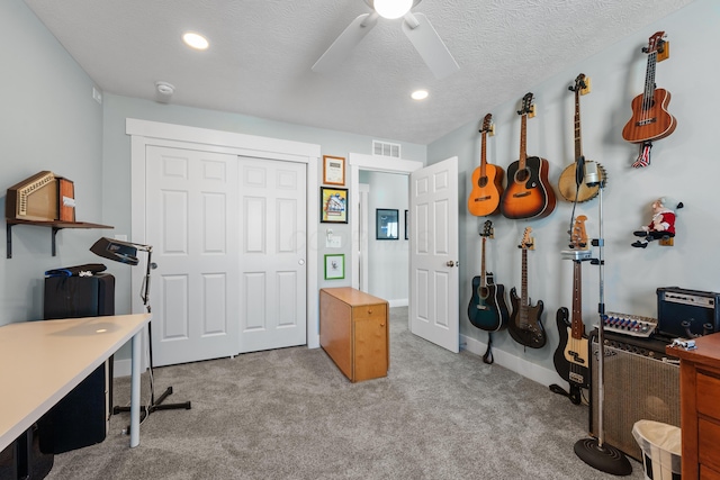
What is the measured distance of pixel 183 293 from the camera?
109 inches

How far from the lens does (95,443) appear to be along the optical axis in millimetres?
1650

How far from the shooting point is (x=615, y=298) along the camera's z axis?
1.94 metres

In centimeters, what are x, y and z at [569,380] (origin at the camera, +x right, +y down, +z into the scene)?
(145, 97, 205)

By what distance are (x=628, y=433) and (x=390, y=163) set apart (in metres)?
2.99

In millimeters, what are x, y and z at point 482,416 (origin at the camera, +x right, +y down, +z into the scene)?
(798, 1154, 1939)

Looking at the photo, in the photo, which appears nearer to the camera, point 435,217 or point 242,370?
point 242,370

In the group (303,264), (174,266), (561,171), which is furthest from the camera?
(303,264)

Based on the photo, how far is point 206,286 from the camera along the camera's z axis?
9.34 ft

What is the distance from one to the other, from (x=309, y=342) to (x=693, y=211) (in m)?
3.09

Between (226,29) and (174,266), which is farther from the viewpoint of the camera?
(174,266)

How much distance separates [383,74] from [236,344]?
2756mm

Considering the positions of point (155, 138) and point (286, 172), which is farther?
point (286, 172)

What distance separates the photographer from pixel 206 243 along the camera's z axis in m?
2.85

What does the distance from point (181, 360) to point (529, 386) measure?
3.02 metres

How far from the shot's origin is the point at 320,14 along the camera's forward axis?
1.64m

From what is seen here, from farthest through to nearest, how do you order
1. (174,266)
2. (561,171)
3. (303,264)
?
1. (303,264)
2. (174,266)
3. (561,171)

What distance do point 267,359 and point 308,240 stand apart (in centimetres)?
126

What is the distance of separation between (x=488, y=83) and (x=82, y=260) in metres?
3.38

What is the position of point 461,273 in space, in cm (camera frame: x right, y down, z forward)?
(111, 37, 325)

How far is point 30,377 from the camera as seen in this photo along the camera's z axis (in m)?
0.93

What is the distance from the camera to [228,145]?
289 cm

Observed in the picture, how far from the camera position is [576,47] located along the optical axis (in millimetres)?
1961
